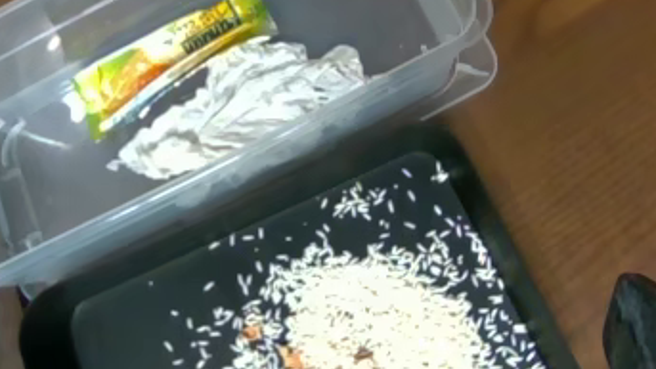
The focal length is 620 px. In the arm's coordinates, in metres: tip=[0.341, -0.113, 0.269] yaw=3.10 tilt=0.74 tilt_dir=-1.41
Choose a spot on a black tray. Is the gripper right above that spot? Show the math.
Black tray: at (98, 362)
Where the gripper would land: (381, 298)
Offset right in the picture ~ -0.170 m
Offset up in the picture ~ -0.038 m
Picture right, in the arm's axes = (cos(yaw), sin(yaw)) = (cos(3.10), sin(3.10)) = (-0.999, 0.042)
Picture up, in the arm's axes = (-sin(yaw), cos(yaw)) = (-0.042, -0.999)
Move = offset right * picture right + offset up * picture up = -0.170 * (-0.999, 0.042) + (-0.038) * (-0.042, -0.999) = (0.171, 0.031) m
New position = tip + move = (0.341, -0.113) + (0.171, 0.031) = (0.512, -0.082) m
Length of the move = sqrt(0.171**2 + 0.031**2) = 0.174 m
Lined up (within 0.02 m)? 0.174 >= 0.02, so no
